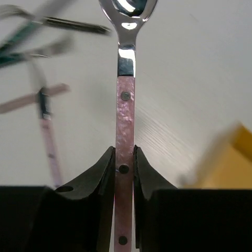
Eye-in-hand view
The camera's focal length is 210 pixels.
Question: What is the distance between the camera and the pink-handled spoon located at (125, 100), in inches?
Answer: 5 in

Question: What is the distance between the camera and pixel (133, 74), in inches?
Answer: 5 in

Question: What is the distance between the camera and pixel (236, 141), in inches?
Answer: 11 in

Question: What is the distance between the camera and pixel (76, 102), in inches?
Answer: 14 in

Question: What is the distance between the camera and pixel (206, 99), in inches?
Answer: 13 in

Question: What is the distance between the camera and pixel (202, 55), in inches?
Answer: 14 in

